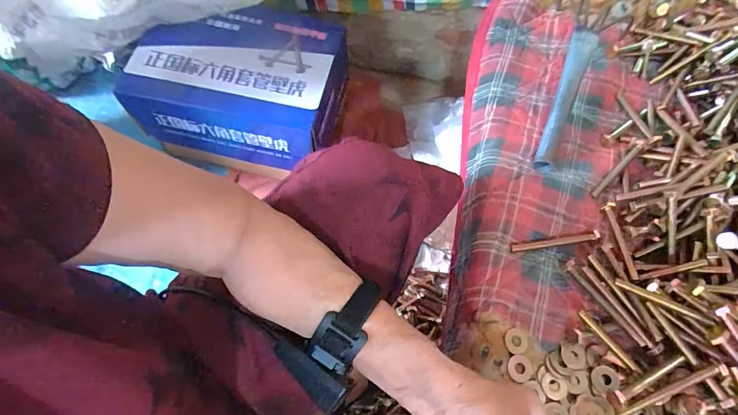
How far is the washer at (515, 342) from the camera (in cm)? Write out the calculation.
Edges: (516, 327), (516, 354)
Physical span ≈ 2.7 cm
Apparent span = 354 - 327 = 27 px
Focal length ≈ 380 px
Depth = focal length * physical span / apparent span = 380 * 2.7 / 27 = 38.0 cm
